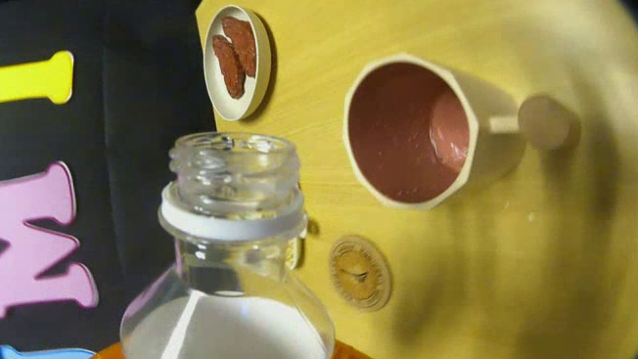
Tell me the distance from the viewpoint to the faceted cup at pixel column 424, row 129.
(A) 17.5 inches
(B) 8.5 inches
(B) 8.5 inches

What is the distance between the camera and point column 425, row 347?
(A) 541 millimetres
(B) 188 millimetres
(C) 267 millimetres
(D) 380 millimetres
(C) 267 millimetres

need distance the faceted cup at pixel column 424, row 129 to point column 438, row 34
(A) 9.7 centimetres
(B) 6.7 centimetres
(A) 9.7 centimetres

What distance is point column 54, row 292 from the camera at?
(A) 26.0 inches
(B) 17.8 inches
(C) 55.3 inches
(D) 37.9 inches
(B) 17.8 inches

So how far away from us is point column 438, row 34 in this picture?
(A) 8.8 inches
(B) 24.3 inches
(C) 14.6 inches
(A) 8.8 inches

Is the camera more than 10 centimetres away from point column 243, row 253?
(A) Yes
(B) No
(B) No

